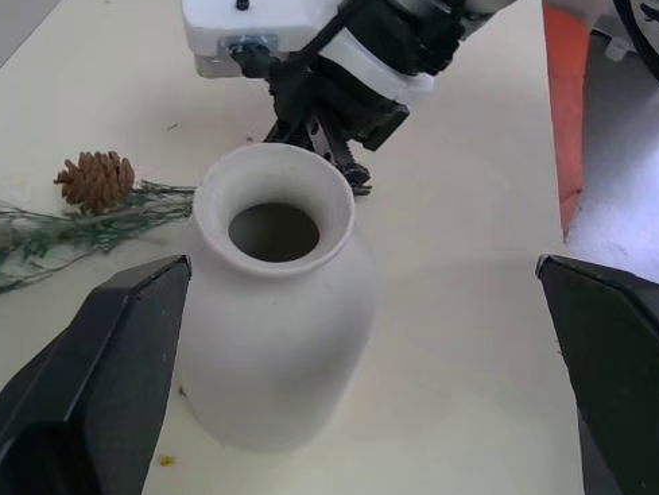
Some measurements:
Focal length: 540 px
Q: How wide is the brown pine cone from the gripper's point of view? No need to be exact. Reply in plain English.
A: Around 42 millimeters, I'd say.
Q: Roughly how far is the taller white vase at pixel (286,282) from the brown pine cone at pixel (97,185) in the actual scene? No need to be exact. Reply in plain English.
A: I get 196 millimeters.
Q: Which of the taller white vase and the brown pine cone is the camera farther from? Reply in plain English.
A: My answer is the brown pine cone.
